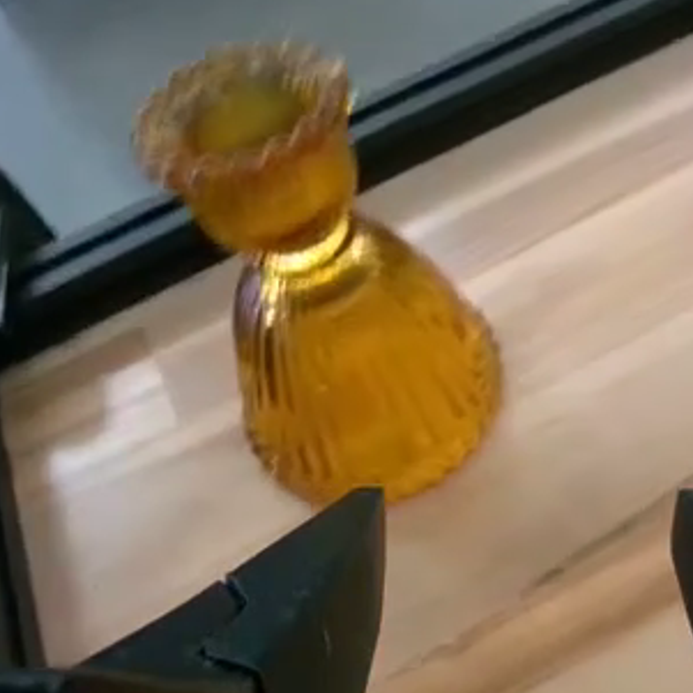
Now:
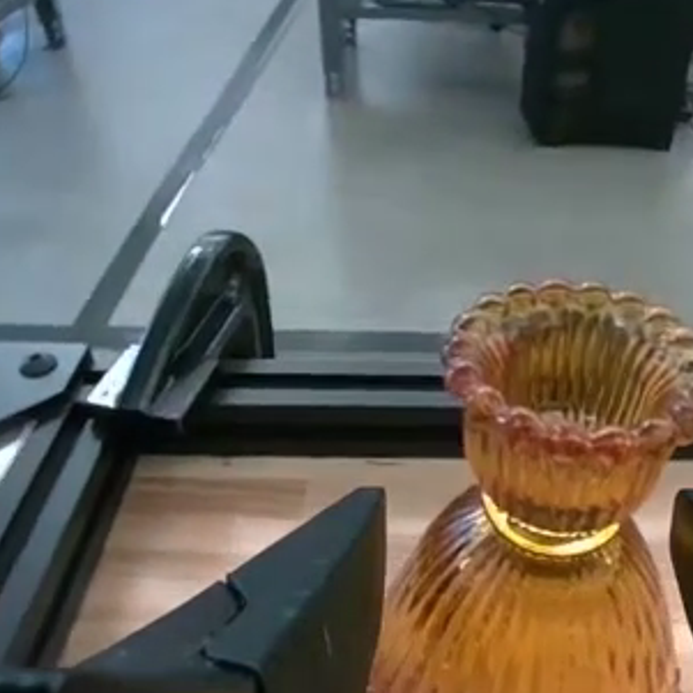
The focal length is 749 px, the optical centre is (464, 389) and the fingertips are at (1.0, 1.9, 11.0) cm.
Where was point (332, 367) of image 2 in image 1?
[107, 223]
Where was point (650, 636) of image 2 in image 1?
[436, 303]
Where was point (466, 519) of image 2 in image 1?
[251, 290]
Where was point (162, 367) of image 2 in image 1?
out of view
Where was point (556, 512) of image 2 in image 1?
[297, 231]
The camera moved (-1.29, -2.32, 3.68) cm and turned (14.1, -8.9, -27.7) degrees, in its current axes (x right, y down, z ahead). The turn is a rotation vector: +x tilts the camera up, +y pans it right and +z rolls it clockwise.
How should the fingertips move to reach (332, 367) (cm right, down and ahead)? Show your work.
In image 1: (107, 223)
Lens distortion: small
With the camera's turn undone = (107, 223) rotated by (-14.1, 8.9, 27.7) degrees = (313, 301)
Parallax in y = 301 - 367 = -66 px
Pixels from centre = 301 - 389 = -88 px
Depth = (focal length · move down - pixels from centre · move ahead) / parallax = (749 · (-2.32) - (-88) · 3.68) / (-66) = (-1737.68 - (-323.84)) / (-66) = -1413.84 / (-66) = 21.4 cm
Right of the camera = (x - centre x) · depth / focal length = (332 - 464) · 21.4 / 749 = -3.8 cm
Down from the camera = (y - centre y) · depth / focal length = (367 - 389) · 21.4 / 749 = -0.6 cm
From the fingertips = (right, down, depth) - fingertips = (-3.8, -0.6, 21.4) - (1.0, 1.9, 11.0) = (-4.8, -2.5, 10.4) cm
Between the fingers? no
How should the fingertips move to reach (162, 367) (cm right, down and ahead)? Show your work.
In image 1: out of view, so can't triangulate
Depth by eye ≈ 18.6 cm
Right of the camera = (x - centre x) · depth / focal length = (162 - 464) · 18.6 / 749 = -7.5 cm
Down from the camera = (y - centre y) · depth / focal length = (367 - 389) · 18.6 / 749 = -0.5 cm
From the fingertips = (right, down, depth) - fingertips = (-7.5, -0.5, 18.6) - (1.0, 1.9, 11.0) = (-8.5, -2.4, 7.6) cm
Between the fingers? no
